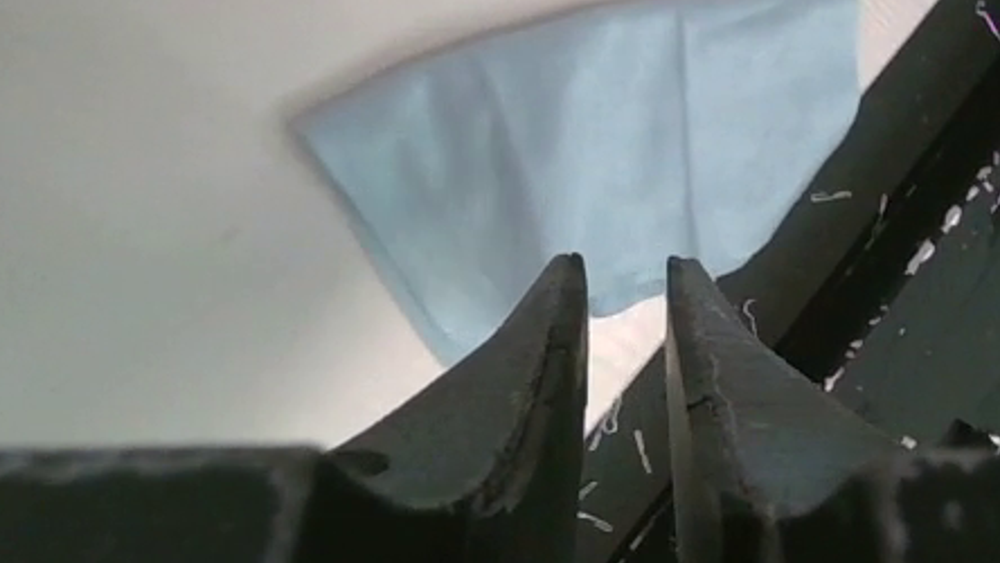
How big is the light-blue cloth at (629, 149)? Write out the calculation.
True size ~ 12.6 cm
Endpoints: (358, 234), (857, 79)
Size in the image = sqrt((857 - 358)**2 + (234 - 79)**2) = 523 px
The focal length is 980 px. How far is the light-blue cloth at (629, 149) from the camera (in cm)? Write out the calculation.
Distance from the camera = focal length * true size / size in the image = 980 * 12.6 / 523 = 23.6 cm
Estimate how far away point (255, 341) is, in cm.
20.1
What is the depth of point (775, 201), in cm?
24.1
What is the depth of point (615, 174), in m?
0.23
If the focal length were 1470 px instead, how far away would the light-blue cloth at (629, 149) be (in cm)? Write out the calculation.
Distance from the camera = focal length * true size / size in the image = 1470 * 12.6 / 523 = 35.4 cm
